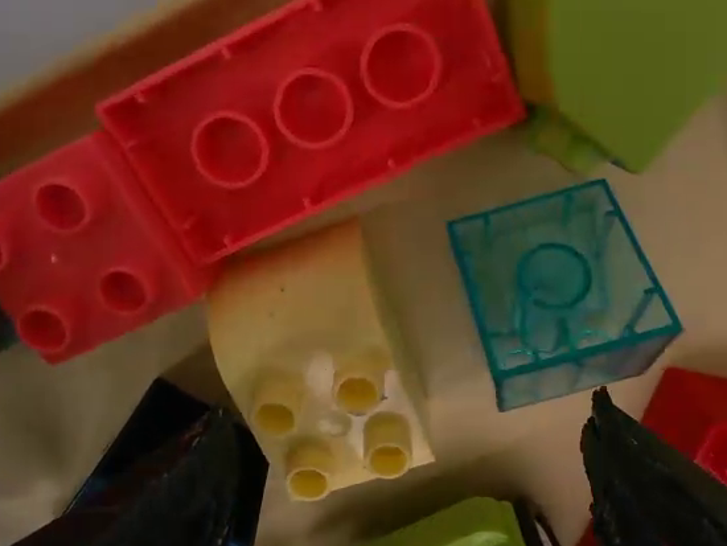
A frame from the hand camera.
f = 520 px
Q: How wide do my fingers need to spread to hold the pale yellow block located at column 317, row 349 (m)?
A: 0.033 meters
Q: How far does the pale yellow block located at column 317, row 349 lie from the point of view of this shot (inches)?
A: 3.9 inches
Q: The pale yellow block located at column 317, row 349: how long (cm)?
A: 5.0 centimeters
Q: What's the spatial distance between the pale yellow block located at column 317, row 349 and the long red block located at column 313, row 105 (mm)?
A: 45 millimeters
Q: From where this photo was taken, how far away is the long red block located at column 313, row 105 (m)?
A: 0.089 meters
